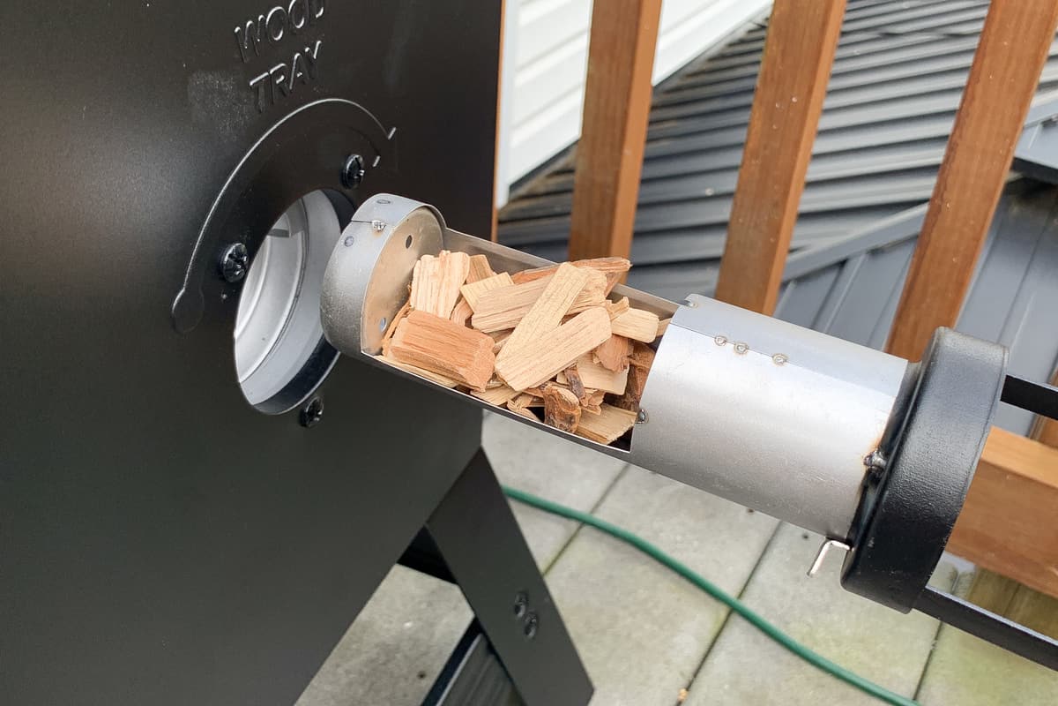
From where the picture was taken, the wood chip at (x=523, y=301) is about 58.2 cm away.
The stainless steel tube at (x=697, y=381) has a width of 6.9 cm.
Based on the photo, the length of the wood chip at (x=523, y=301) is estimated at 5.9 cm.
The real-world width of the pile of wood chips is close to 6.4 cm.
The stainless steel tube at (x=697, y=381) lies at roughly 51.9 cm from the camera.
